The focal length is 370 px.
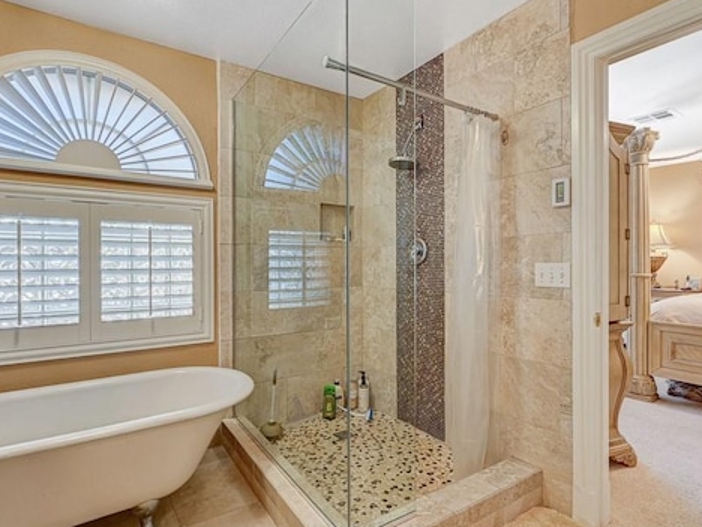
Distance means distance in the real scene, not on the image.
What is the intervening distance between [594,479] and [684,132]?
4.20m

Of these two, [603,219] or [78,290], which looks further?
[78,290]

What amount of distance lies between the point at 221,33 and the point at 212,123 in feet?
1.76

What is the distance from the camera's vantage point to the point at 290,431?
7.20 feet

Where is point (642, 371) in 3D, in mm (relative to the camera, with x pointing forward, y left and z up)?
(3437, -2586, -963)

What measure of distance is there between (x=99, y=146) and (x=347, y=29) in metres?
1.58

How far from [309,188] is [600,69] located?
1537 millimetres

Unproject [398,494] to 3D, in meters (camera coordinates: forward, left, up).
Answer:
(1.65, -0.20, -1.01)

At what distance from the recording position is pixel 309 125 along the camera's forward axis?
7.71 feet

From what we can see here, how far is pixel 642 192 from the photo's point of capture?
126 inches

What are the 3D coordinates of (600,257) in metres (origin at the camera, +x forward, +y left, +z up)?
(1.70, -1.10, 0.03)

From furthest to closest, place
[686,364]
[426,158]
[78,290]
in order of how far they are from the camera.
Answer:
[686,364] > [426,158] > [78,290]

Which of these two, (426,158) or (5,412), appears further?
(426,158)

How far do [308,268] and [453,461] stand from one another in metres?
1.36

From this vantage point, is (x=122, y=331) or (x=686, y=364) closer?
(x=122, y=331)

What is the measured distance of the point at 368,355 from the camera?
86.8 inches

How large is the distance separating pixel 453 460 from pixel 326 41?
90.6 inches

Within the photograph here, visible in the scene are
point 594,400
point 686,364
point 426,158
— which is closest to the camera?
point 594,400

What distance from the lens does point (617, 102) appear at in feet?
11.1

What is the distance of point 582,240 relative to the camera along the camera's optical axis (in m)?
1.70

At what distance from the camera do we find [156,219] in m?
2.27

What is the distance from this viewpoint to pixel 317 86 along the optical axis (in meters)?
2.27

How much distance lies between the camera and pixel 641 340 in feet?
11.3
